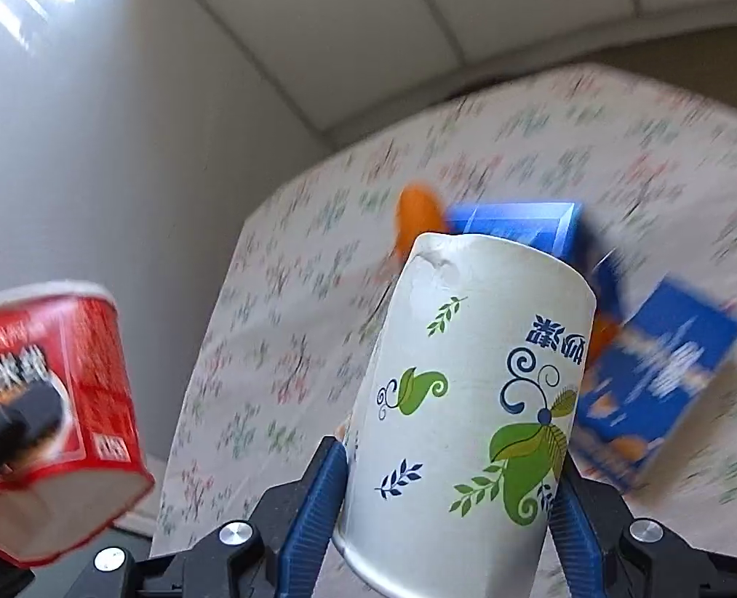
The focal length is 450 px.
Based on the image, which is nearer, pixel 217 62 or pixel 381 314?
pixel 381 314

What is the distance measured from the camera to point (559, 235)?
0.673 feet

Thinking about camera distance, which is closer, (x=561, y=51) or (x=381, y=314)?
(x=381, y=314)

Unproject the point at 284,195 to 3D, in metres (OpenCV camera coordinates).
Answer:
(-0.102, -0.124, 0.525)

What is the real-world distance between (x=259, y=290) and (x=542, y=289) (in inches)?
15.01

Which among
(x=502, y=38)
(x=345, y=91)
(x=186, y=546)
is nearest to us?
(x=186, y=546)

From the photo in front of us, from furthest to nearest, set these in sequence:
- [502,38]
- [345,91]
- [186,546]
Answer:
1. [345,91]
2. [502,38]
3. [186,546]

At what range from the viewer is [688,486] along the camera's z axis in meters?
0.154

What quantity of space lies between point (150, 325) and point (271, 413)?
1.077 ft

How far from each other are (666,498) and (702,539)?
28 millimetres

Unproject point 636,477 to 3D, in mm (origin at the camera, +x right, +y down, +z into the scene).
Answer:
(118, 79, 163)

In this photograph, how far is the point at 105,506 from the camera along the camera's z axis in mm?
144

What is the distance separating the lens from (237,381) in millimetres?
388

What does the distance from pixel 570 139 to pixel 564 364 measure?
29.0 cm

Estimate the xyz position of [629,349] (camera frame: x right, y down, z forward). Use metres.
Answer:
(0.127, 0.023, 0.192)

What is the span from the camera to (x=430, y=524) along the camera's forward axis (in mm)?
85

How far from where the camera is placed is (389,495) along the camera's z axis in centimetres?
9.2

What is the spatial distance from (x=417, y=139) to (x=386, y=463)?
374 millimetres

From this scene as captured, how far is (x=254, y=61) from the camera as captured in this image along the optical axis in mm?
896

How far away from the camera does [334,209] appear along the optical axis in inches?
16.98

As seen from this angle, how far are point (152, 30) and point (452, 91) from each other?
654 millimetres

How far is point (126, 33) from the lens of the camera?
603 mm

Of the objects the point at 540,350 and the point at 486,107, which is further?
the point at 486,107
